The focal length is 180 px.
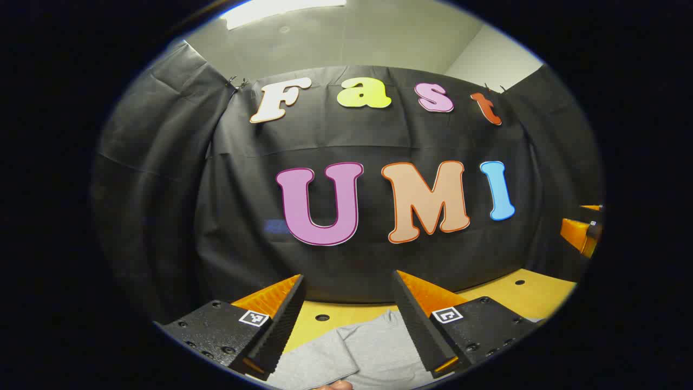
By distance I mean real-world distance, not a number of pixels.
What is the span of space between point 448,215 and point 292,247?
597 mm

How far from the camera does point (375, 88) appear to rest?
666mm

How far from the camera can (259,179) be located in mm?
640

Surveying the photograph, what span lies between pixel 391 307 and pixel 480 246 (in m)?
0.45

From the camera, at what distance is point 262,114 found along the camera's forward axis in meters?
0.68

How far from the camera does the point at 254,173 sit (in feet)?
2.11

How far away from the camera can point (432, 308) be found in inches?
2.91

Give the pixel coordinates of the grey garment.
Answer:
(368, 352)

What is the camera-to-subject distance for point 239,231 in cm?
60.3

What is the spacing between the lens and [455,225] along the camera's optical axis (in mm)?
545

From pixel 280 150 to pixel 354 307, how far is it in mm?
786

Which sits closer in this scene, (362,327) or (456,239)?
(362,327)

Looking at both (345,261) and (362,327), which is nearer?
(362,327)

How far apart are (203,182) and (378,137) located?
2.626ft

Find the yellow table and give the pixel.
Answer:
(533, 295)

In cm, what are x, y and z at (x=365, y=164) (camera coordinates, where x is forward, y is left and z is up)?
(60.9, -6.8, 13.7)

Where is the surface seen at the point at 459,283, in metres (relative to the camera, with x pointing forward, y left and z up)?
(0.509, -0.461, -0.393)

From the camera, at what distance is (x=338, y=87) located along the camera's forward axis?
679 mm

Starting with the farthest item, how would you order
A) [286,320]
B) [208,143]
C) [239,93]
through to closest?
[239,93] → [208,143] → [286,320]
